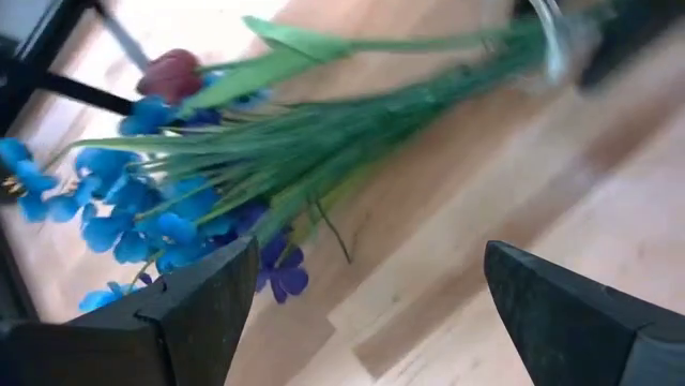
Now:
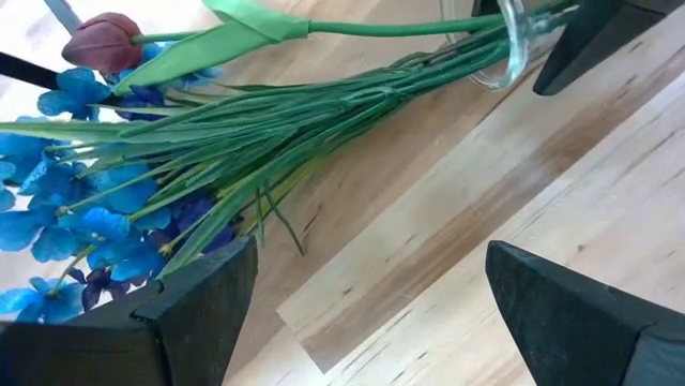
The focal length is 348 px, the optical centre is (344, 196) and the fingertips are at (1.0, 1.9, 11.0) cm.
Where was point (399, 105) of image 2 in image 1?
[442, 113]
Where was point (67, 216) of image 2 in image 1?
[144, 220]
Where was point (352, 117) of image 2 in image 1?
[396, 126]
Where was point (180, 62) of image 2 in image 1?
[235, 86]
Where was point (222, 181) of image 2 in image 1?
[275, 190]
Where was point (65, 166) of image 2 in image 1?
[140, 181]
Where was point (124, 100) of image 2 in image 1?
[187, 122]
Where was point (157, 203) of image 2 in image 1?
[218, 210]
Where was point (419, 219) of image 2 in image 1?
[464, 225]
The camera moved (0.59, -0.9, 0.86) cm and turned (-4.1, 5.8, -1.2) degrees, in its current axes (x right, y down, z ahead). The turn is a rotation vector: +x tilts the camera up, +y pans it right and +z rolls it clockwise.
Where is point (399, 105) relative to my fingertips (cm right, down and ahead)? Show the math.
In image 1: (442, 113)
Lens distortion: small
With the camera's turn undone = (442, 113) rotated by (4.1, -5.8, 1.2) degrees = (408, 90)
Shift in y = 90 - 105 = -15 px
Pixels from centre = 90 - 196 = -106 px
Depth = (focal length * move down - pixels from centre * move ahead) / shift = (348 * (-0.9) - (-106) * 0.86) / (-15) = (-313.2 - (-91.16)) / (-15) = -222.04 / (-15) = 14.8 cm
Right of the camera = (x - centre x) * depth / focal length = (399 - 344) * 14.8 / 348 = 2.3 cm
Down from the camera = (y - centre y) * depth / focal length = (105 - 196) * 14.8 / 348 = -3.9 cm
From the fingertips = (right, down, depth) - fingertips = (2.3, -3.9, 14.8) - (1.0, 1.9, 11.0) = (1.3, -5.8, 3.8) cm
Is that point where the fingertips would close? no
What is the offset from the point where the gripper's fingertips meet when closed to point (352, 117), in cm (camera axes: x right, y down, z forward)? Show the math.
In image 1: (396, 126)
Lens distortion: small
With the camera's turn undone = (396, 126) rotated by (4.1, -5.8, 1.2) degrees = (363, 101)
Shift in y = 101 - 117 = -16 px
Pixels from centre = 101 - 196 = -95 px
Depth = (focal length * move down - pixels from centre * move ahead) / shift = (348 * (-0.9) - (-95) * 0.86) / (-16) = (-313.2 - (-81.7)) / (-16) = -231.5 / (-16) = 14.5 cm
Right of the camera = (x - centre x) * depth / focal length = (352 - 344) * 14.5 / 348 = 0.3 cm
Down from the camera = (y - centre y) * depth / focal length = (117 - 196) * 14.5 / 348 = -3.3 cm
From the fingertips = (right, down, depth) - fingertips = (0.3, -3.3, 14.5) - (1.0, 1.9, 11.0) = (-0.7, -5.2, 3.5) cm
Is that point where the fingertips would close? no
